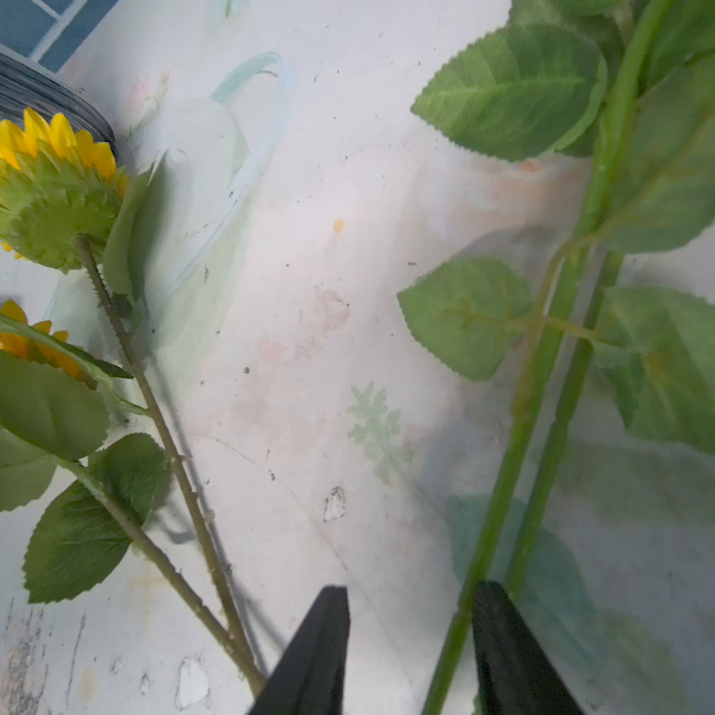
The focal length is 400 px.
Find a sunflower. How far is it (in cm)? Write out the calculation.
Position in the image: (46, 189)
Edges: (6, 248), (69, 123)
Size in the image = √((69 - 6)² + (248 - 123)²) = 140 px
Real size ≈ 7.1 cm
Depth = focal length × real size / size in the image = 400 × 7.1 / 140 = 20.3 cm
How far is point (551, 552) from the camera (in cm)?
11.1
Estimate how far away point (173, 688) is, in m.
0.170
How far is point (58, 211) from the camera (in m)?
0.217
